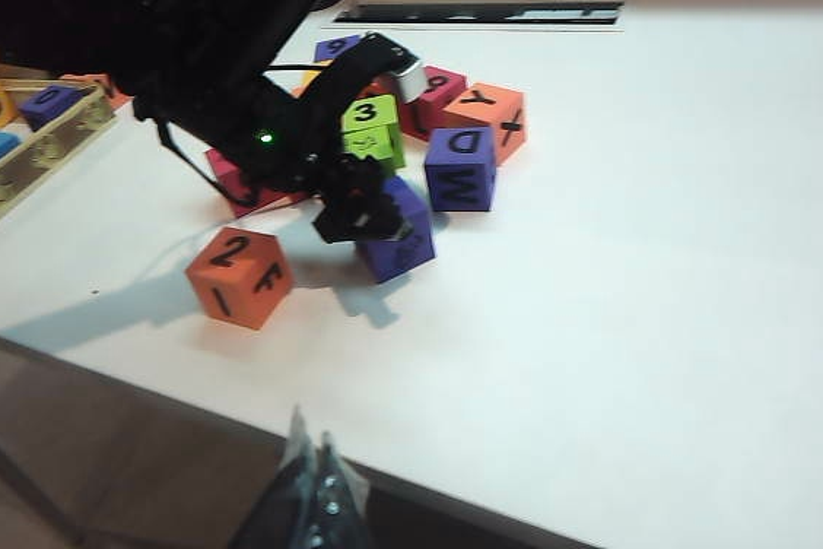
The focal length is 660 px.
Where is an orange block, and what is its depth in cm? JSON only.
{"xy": [486, 104], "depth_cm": 57.2}
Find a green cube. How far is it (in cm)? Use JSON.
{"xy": [375, 111], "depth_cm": 60.3}
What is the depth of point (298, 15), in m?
0.381
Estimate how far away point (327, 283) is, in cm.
51.3
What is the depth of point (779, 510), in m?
0.325
